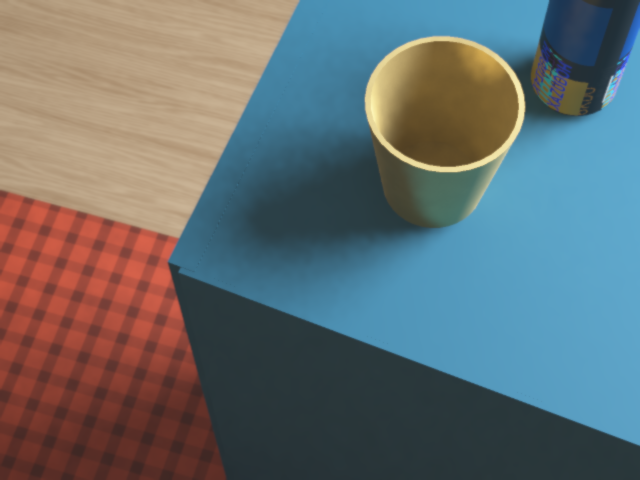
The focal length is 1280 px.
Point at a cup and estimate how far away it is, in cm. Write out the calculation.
Pixel: (441, 126)
Endpoints: (388, 202), (478, 44)
Span in pixels = √((478 - 388)² + (202 - 44)²) = 182 px
Physical span ≈ 10.6 cm
Depth = focal length · physical span / span in pixels = 1280 · 10.6 / 182 = 74.5 cm
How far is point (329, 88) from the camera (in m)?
0.791
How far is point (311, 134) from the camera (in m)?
0.777
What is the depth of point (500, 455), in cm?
79.5
